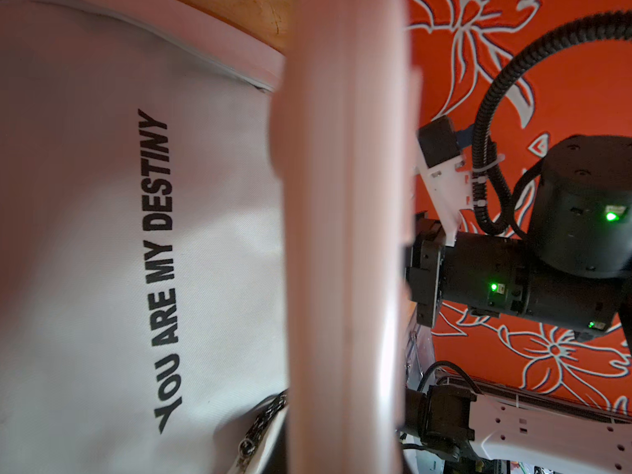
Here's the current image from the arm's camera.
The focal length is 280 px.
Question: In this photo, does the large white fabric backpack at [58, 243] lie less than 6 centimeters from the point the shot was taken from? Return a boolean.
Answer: False

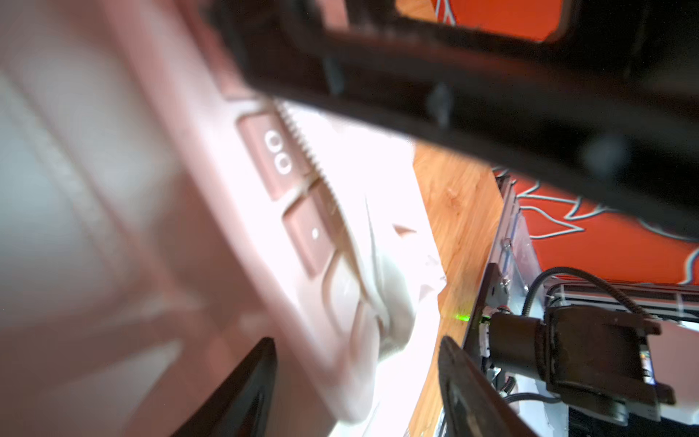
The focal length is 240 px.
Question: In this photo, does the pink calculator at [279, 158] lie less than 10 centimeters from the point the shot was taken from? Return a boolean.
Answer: True

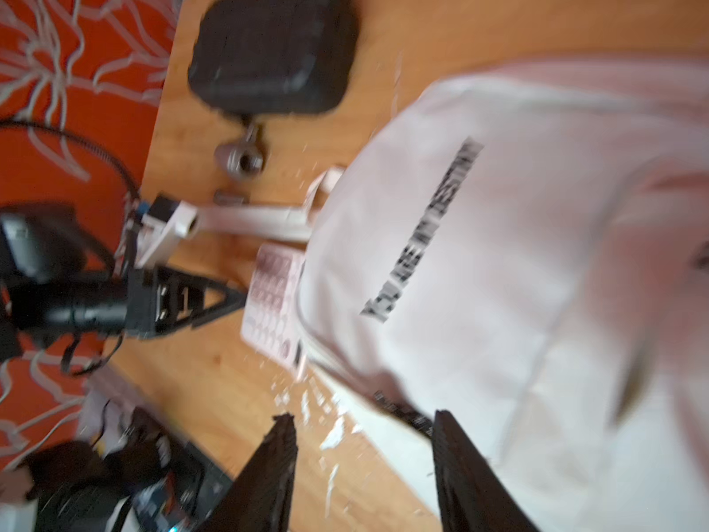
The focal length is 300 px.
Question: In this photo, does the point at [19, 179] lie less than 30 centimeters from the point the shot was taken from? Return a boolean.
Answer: False

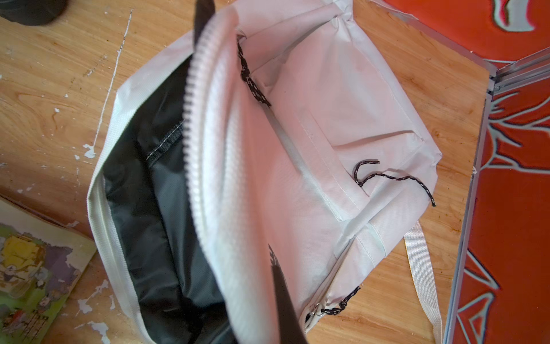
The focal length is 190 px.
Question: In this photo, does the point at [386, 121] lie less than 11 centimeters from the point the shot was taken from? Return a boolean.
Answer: False

